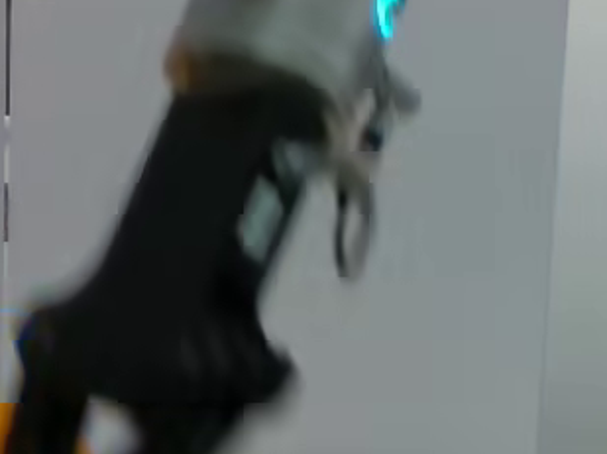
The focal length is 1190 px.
Depth to the spot at pixel (334,392), please. Answer: The estimated depth of the spot at pixel (334,392) from the camera is 82.6 centimeters.
Not the pixel distance, the real one: how far is the spot at pixel (507,227) from the spot at pixel (342,370)? Answer: Straight-line distance, the spot at pixel (507,227) to the spot at pixel (342,370): 14.7 centimeters.
Distance between the spot at pixel (122,166) and the spot at pixel (334,392) please Answer: distance from the spot at pixel (122,166) to the spot at pixel (334,392) is roughly 22.0 centimeters
Let me know the depth of the spot at pixel (507,227). Answer: Relative to the camera, the spot at pixel (507,227) sits at a depth of 80.2 centimeters.
Could you estimate how far the spot at pixel (554,113) is from the camera? Answer: From the lens, the spot at pixel (554,113) is about 79.7 centimeters away.
Is the spot at pixel (122,166) less than 200 centimeters away from where the picture was taken? True or false? Answer: True
Report the point-to-point distance between the spot at pixel (554,113) and the spot at pixel (110,28). Answer: The 3D distance between the spot at pixel (554,113) and the spot at pixel (110,28) comes to 31.0 centimeters.
